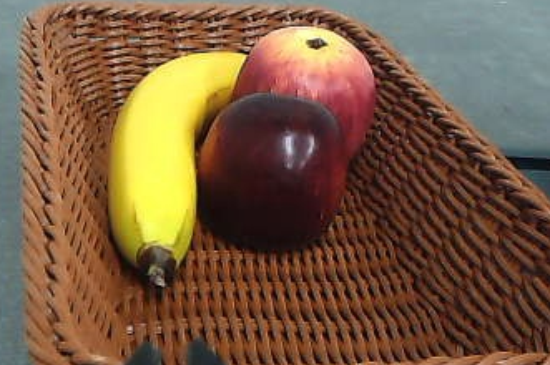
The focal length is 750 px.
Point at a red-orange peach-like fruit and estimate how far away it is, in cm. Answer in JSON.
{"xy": [306, 75], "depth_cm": 34.2}
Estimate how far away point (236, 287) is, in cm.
30.6
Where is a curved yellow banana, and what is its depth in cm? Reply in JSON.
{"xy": [160, 160], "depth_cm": 31.4}
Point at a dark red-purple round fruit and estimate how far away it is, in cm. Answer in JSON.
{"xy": [275, 170], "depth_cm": 30.3}
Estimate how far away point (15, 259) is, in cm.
32.5
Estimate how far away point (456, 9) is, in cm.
66.8
